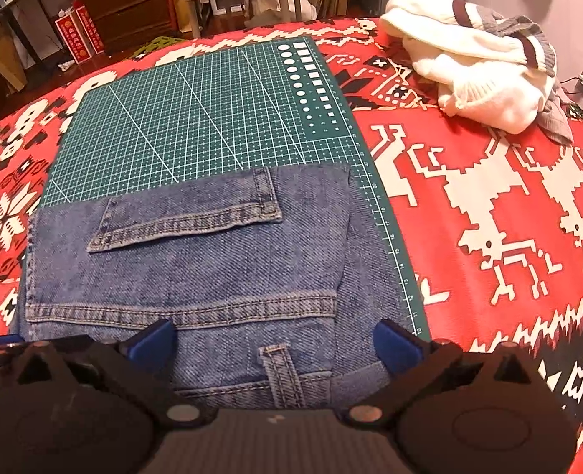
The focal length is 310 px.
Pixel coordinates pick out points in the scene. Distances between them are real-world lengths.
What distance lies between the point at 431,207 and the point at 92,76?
0.464 metres

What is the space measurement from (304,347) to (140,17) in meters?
1.887

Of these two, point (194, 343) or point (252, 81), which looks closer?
point (194, 343)

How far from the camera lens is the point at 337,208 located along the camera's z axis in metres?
0.168

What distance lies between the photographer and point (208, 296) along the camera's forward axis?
5.84 inches

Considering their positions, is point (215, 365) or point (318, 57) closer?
point (215, 365)

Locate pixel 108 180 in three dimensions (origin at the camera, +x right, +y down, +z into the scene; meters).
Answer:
(-0.156, -0.050, 0.230)

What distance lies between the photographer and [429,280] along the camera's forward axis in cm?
17.5

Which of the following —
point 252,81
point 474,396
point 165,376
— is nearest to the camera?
point 474,396

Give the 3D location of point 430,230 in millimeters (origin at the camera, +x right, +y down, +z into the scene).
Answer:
(92, -5, 191)

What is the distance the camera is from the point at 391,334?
114 mm

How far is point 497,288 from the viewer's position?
168mm

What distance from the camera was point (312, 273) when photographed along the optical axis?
15.3cm

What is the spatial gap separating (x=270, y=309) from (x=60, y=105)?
0.414 m

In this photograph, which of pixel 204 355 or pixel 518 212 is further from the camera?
pixel 518 212

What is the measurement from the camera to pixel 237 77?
0.931ft

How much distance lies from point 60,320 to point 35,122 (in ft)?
1.160

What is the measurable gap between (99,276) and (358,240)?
0.498 feet

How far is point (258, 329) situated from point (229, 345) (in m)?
0.016

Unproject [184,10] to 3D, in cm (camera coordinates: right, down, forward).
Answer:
(-54.0, -120.1, 124.0)

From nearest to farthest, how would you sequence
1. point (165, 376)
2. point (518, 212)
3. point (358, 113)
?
1. point (165, 376)
2. point (518, 212)
3. point (358, 113)

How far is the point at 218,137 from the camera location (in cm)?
24.1

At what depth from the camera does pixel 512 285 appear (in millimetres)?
168
